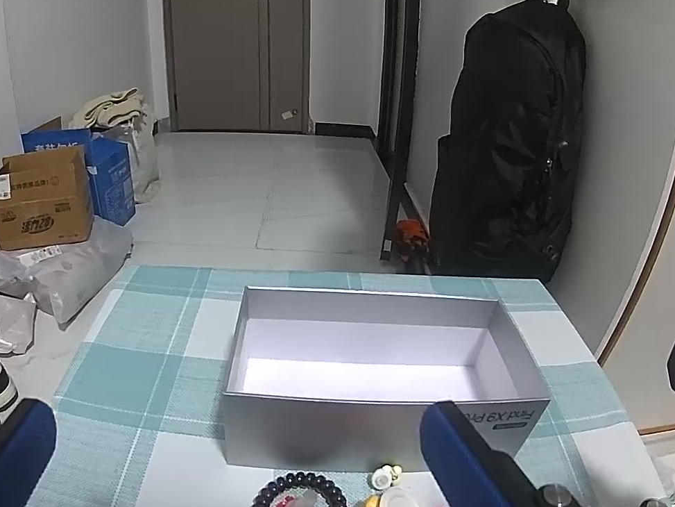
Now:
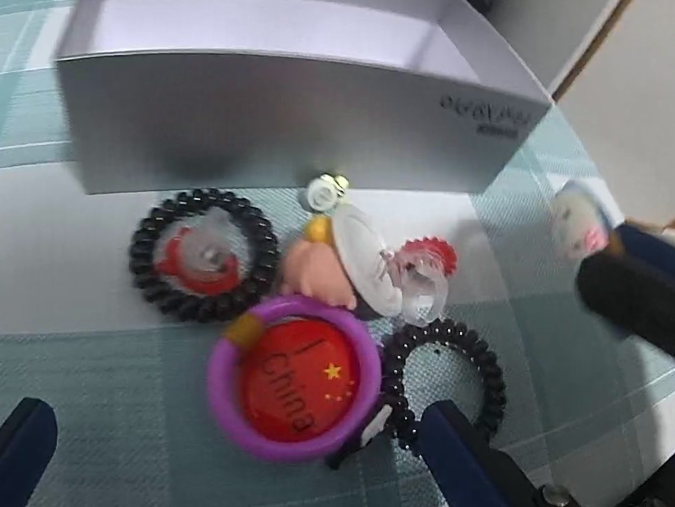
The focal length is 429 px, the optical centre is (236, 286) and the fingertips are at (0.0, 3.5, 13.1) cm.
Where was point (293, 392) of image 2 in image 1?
out of view
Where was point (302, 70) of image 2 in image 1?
[372, 409]
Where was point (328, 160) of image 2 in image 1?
[390, 454]
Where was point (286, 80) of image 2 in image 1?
[362, 414]
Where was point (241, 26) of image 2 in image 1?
[344, 348]
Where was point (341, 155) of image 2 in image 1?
[397, 452]
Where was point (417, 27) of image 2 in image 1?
[472, 333]
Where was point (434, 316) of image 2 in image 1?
out of view
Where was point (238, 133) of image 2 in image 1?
[333, 439]
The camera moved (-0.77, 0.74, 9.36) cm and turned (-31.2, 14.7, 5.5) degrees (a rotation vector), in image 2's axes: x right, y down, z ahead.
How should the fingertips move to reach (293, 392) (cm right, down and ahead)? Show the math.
In image 1: out of view, so can't triangulate
Depth by eye ≈ 12.7 cm
Right of the camera = (x - centre x) × depth / focal length = (293 - 236) × 12.7 / 429 = 1.7 cm
Down from the camera = (y - centre y) × depth / focal length = (392 - 286) × 12.7 / 429 = 3.1 cm
From the fingertips = (right, down, depth) - fingertips = (1.7, 3.1, 12.7) - (0.0, 3.5, 13.1) = (1.7, -0.4, -0.4) cm
Between the fingers? yes
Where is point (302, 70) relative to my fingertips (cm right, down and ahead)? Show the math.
In image 1: (372, 409)
Lens distortion: too large to triangulate
Depth by eye ≈ 11.6 cm
Right of the camera ≈ 2.0 cm
Down from the camera ≈ -6.5 cm
From the fingertips = (right, down, depth) - fingertips = (2.0, -6.5, 11.6) - (0.0, 3.5, 13.1) = (2.0, -10.0, -1.5) cm
Between the fingers? no
